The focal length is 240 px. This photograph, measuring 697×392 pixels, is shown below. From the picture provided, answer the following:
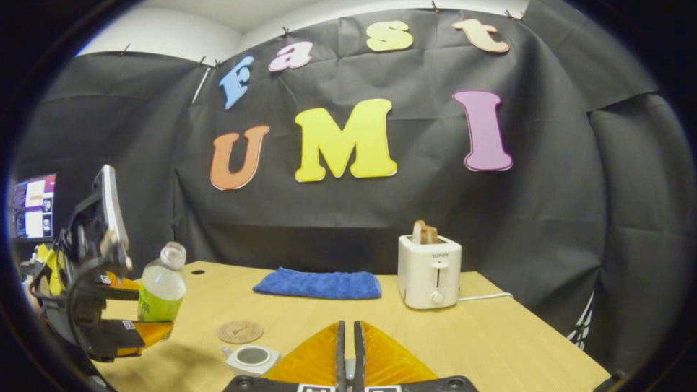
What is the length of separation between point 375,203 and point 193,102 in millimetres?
1311

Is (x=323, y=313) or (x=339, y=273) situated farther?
(x=339, y=273)

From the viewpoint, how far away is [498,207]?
57.9 centimetres

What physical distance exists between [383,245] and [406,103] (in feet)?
1.768

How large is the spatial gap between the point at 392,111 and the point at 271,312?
2.469 ft

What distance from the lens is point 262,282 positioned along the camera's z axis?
602 mm

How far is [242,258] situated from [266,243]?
156 millimetres

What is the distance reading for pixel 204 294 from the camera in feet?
1.644

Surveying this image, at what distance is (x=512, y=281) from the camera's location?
0.540 metres

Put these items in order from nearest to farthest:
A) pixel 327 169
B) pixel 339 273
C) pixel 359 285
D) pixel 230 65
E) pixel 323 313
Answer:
pixel 323 313
pixel 359 285
pixel 339 273
pixel 327 169
pixel 230 65

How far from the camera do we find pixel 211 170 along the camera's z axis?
0.930 m

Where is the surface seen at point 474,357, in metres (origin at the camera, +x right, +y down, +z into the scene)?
(0.196, 0.274, 0.228)

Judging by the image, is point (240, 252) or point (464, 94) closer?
point (464, 94)

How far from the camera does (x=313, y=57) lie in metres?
0.872

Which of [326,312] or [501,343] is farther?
[326,312]

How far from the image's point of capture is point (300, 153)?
2.672ft

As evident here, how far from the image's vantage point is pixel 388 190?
27.54 inches

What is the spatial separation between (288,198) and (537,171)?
0.838 metres

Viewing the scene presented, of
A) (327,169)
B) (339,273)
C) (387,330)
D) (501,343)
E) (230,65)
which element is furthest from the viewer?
(230,65)

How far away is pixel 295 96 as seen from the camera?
861mm

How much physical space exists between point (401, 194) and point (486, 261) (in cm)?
36.9

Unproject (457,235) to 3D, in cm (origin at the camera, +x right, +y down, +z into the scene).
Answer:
(33.2, 13.0, 63.4)

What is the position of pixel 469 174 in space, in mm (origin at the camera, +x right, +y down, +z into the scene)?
(351, -81, 603)
